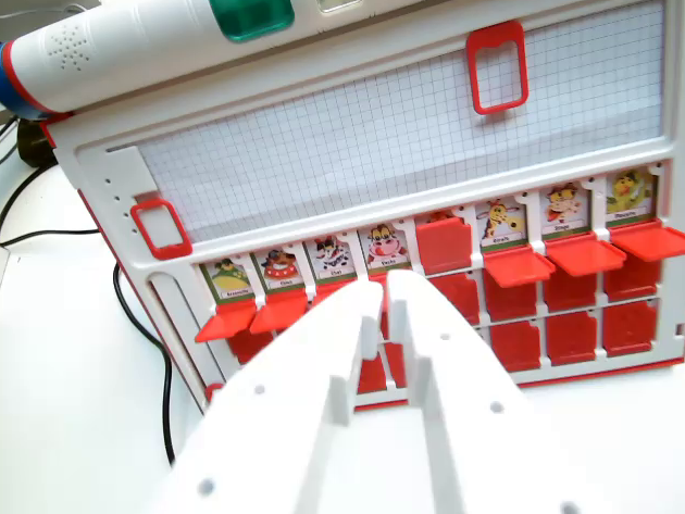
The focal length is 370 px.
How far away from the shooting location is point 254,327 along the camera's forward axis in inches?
7.94

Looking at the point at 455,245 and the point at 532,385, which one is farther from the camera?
the point at 532,385

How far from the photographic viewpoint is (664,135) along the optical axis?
0.171m

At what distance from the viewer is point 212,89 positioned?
0.172 m

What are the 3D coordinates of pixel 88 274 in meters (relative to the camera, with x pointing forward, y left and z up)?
(0.360, 0.240, -0.016)

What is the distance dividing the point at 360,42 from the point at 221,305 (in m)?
0.163

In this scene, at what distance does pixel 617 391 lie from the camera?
0.235 meters

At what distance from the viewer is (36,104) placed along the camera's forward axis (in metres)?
0.166

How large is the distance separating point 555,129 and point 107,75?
202 mm

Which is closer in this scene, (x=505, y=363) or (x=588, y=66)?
(x=588, y=66)

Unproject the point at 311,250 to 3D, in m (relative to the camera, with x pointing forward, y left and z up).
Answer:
(0.216, 0.018, 0.004)

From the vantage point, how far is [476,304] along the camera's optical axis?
0.217 metres

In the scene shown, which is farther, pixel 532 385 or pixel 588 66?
pixel 532 385

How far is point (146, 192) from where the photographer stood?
201mm

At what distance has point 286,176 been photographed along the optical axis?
0.193 meters

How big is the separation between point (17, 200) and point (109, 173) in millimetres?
340

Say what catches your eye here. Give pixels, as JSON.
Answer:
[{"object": "black cable", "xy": [137, 324]}]
